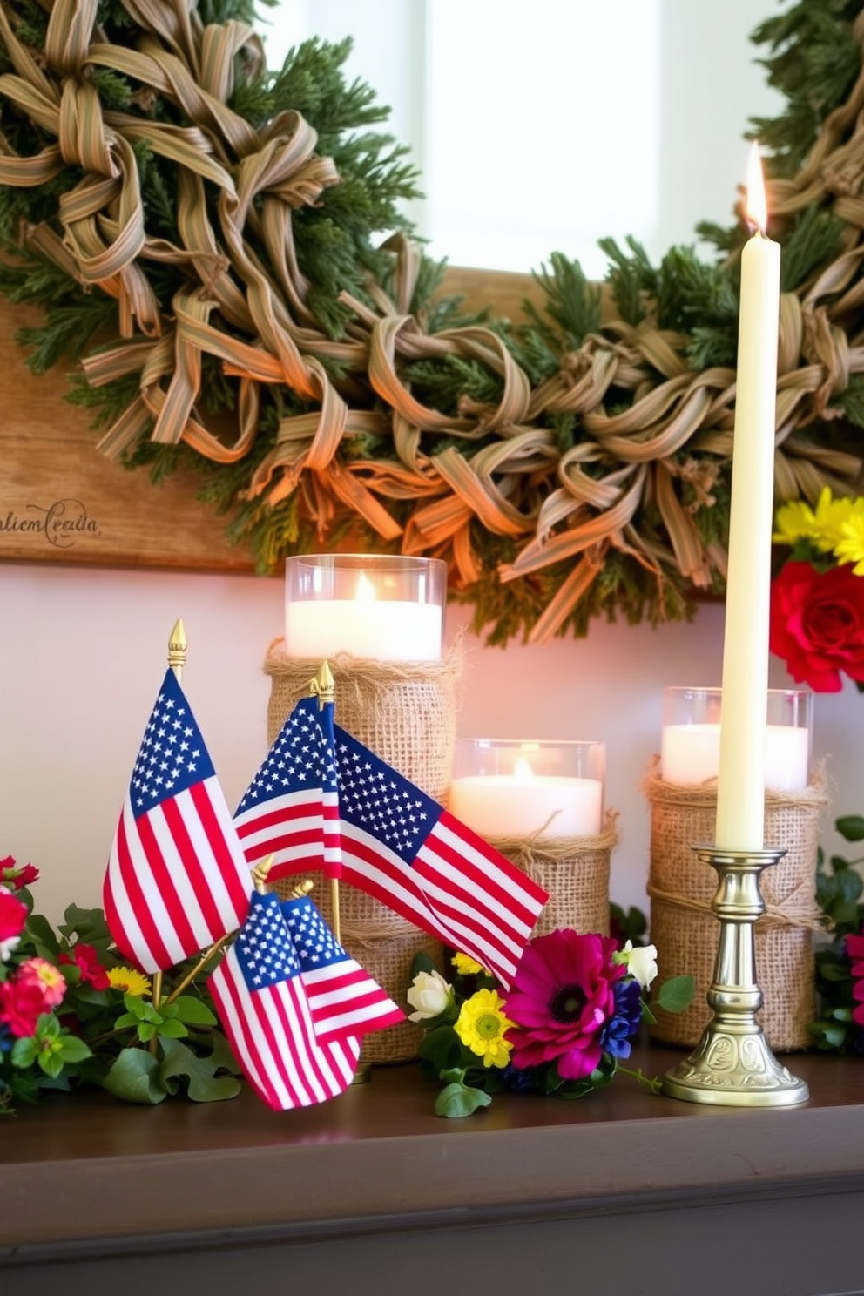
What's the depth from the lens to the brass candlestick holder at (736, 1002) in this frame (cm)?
The brass candlestick holder at (736, 1002) sits about 94 cm away.
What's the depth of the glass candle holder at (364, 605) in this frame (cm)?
The glass candle holder at (364, 605) sits about 99 cm away.
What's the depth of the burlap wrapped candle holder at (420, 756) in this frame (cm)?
The burlap wrapped candle holder at (420, 756) sits about 99 cm away.
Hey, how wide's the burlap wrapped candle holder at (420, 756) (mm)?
Approximately 91 mm.
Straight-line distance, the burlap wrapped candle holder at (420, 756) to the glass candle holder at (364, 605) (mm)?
Around 81 mm, point to point.
